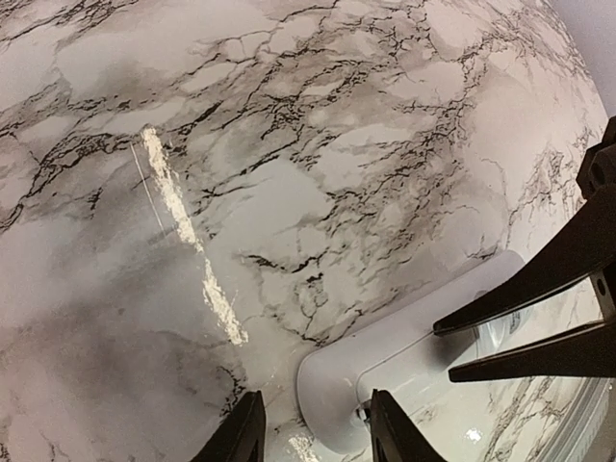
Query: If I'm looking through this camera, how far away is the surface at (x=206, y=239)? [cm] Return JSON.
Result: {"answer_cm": 10.8}
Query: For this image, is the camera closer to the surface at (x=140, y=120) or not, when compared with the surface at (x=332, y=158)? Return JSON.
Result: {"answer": true}
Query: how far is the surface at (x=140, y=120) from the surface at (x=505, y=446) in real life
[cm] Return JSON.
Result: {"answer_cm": 27.5}
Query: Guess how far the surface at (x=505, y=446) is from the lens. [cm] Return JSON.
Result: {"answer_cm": 16.4}
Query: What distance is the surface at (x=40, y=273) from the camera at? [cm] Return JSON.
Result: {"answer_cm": 8.2}
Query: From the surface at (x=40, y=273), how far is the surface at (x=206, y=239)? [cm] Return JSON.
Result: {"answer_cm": 6.2}
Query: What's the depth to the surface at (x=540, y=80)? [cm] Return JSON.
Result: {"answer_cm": 23.3}
